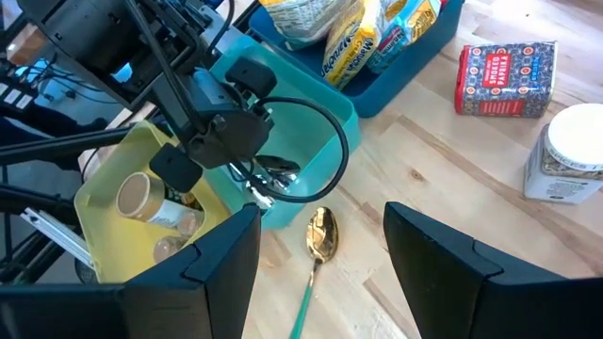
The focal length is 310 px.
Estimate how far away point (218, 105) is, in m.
0.243
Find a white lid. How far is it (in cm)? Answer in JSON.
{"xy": [575, 136], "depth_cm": 20.4}
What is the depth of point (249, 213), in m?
0.096
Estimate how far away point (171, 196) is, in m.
0.401
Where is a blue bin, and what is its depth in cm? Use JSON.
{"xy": [371, 88], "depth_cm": 33.9}
